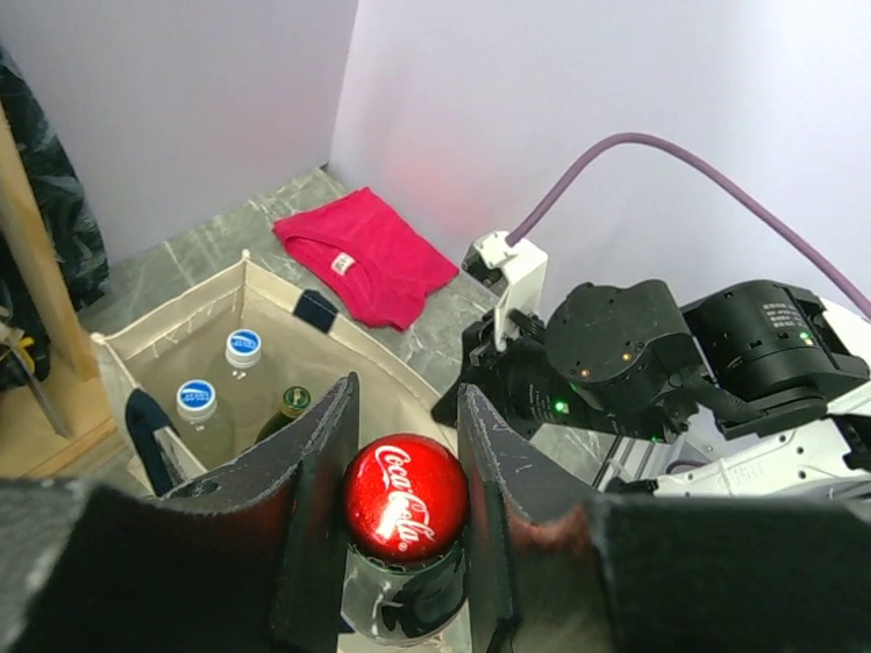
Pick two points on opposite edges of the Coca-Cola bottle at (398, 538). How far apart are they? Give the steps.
Actual span: about 2.3 cm
Edges: (348, 538), (460, 540)
Apparent span = sqrt((460 - 348)^2 + (540 - 538)^2) = 112 px
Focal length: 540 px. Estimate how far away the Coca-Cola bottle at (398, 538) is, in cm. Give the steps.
Distance from the camera = focal length * actual span / apparent span = 540 * 2.3 / 112 = 11.1 cm
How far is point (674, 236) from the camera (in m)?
0.726
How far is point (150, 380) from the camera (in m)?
0.448
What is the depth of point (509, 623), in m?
0.065
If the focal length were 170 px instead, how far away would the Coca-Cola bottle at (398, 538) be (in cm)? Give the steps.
Distance from the camera = focal length * actual span / apparent span = 170 * 2.3 / 112 = 3.5 cm
